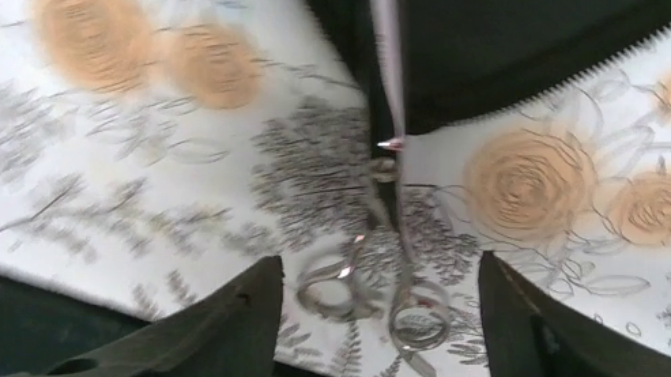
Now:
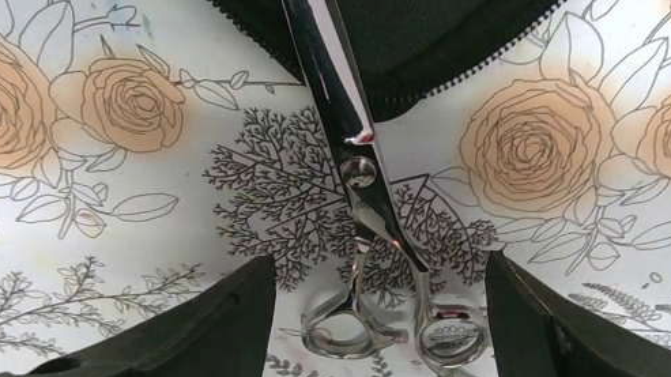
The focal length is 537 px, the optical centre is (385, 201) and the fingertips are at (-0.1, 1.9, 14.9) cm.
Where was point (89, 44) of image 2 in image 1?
[194, 11]
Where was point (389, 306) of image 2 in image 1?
[375, 286]
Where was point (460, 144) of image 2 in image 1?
[467, 169]
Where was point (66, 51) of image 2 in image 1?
[173, 11]
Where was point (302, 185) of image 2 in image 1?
[333, 168]
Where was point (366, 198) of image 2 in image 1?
[383, 192]
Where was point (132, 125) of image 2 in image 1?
[208, 84]
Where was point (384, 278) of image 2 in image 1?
[377, 260]
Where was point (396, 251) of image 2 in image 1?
[394, 241]
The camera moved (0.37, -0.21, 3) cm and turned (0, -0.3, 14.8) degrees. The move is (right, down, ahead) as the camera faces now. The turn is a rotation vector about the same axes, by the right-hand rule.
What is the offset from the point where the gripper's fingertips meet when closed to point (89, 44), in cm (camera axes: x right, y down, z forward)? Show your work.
In image 1: (194, 11)
Lens distortion: small
Without the rotation = (194, 11) rotated by (0, 0.3, -14.8) degrees = (155, 66)
Disparity in x = 155 - 89 = 66 px
Pixels from centre = 155 - 385 = -230 px
Depth = (focal length * move right - pixels from centre * move ahead) / disparity = (537 * 0.37 - (-230) * 3) / 66 = (198.69 - (-690)) / 66 = 888.69 / 66 = 13.5 cm
Right of the camera ≈ -7.6 cm
Down from the camera ≈ -4.0 cm
From the fingertips = (right, down, depth) - fingertips = (-7.6, -4.0, 13.5) - (-0.1, 1.9, 14.9) = (-7.5, -5.9, -1.4) cm
Between the fingers? no
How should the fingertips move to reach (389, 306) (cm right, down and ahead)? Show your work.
In image 1: (375, 286)
Lens distortion: small, but the point shifts too little to triangulate reliably
Depth ≈ 16.9 cm
Right of the camera = (x - centre x) * depth / focal length = (389 - 385) * 16.9 / 537 = 0.1 cm
Down from the camera = (y - centre y) * depth / focal length = (306 - 201) * 16.9 / 537 = 3.3 cm
From the fingertips = (right, down, depth) - fingertips = (0.1, 3.3, 16.9) - (-0.1, 1.9, 14.9) = (0.2, 1.4, 2.0) cm
Between the fingers? no
